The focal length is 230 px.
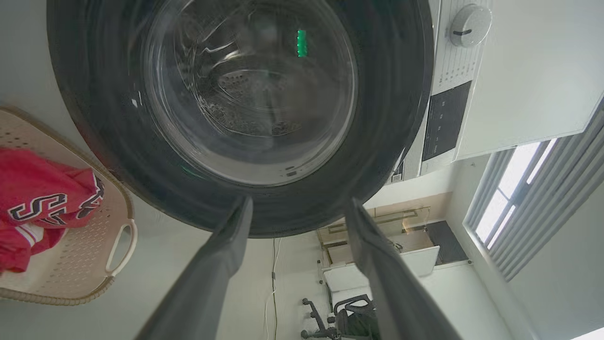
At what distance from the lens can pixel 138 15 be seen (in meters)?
0.265

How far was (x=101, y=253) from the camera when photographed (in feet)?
1.256

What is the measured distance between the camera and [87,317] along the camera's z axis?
43.8cm

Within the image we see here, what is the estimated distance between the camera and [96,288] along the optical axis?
1.133ft

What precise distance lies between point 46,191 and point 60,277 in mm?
164

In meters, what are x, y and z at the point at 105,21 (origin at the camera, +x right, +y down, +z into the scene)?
(-0.220, -0.161, 0.249)

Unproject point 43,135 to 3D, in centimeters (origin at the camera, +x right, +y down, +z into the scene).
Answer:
(-39.5, -4.4, 33.4)

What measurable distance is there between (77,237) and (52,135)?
0.612 ft

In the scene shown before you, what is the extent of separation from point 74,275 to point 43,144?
0.215 m

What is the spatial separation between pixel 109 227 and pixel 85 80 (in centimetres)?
27.0

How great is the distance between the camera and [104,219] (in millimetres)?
412

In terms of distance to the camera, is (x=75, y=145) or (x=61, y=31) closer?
(x=61, y=31)

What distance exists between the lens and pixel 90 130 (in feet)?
0.958

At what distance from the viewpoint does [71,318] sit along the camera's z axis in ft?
1.342

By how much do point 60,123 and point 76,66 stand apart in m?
0.127

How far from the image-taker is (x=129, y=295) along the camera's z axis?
1.788ft

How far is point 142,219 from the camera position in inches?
19.72

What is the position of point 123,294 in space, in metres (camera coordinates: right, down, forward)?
(-0.421, 0.308, 0.532)

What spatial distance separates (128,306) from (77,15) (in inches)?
23.94
